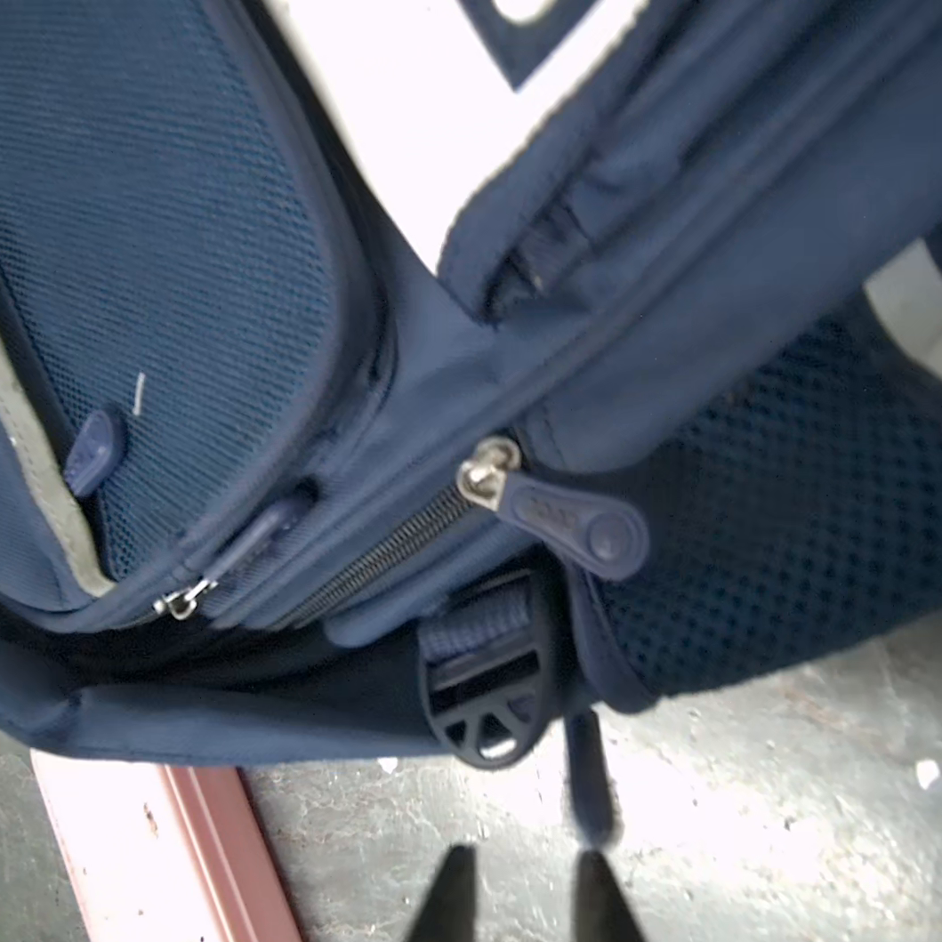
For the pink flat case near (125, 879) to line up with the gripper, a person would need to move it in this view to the right.
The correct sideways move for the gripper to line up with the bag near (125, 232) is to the left.
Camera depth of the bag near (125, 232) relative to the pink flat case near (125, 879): closer.
